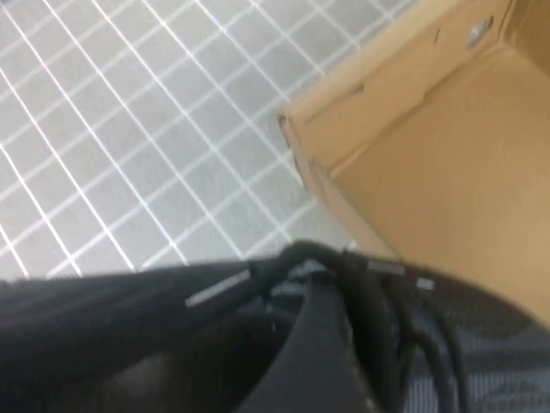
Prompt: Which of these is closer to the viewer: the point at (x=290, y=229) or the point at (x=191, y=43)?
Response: point at (x=290, y=229)

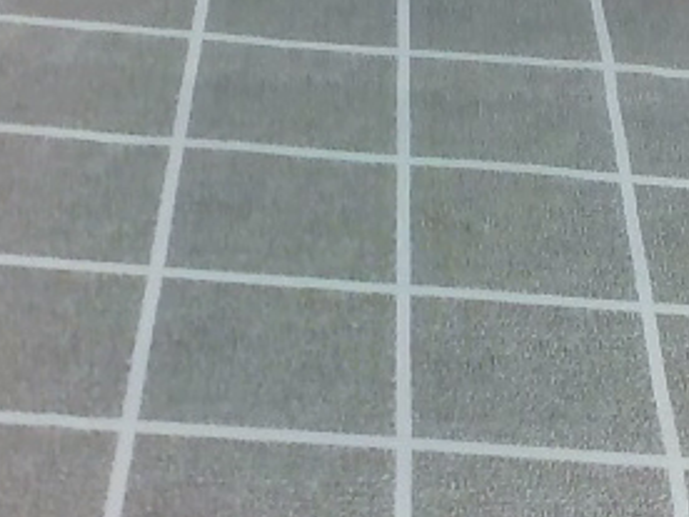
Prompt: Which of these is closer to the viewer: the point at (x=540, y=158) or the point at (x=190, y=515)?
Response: point at (x=190, y=515)

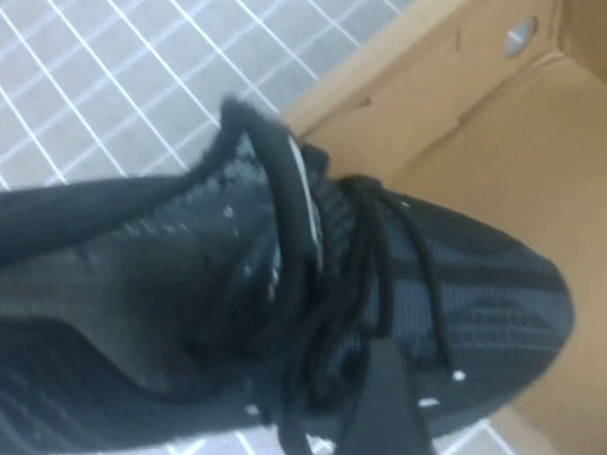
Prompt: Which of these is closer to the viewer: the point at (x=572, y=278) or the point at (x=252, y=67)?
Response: point at (x=572, y=278)

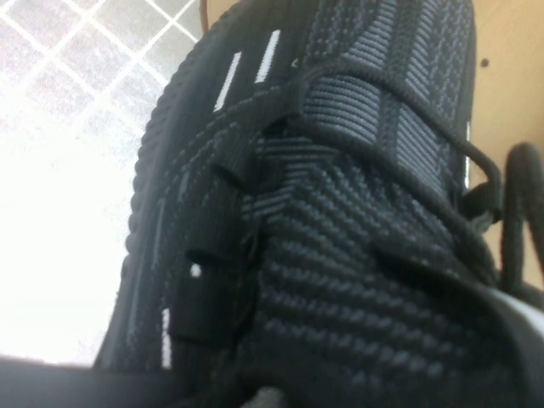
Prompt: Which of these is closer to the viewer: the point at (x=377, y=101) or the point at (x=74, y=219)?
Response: point at (x=377, y=101)

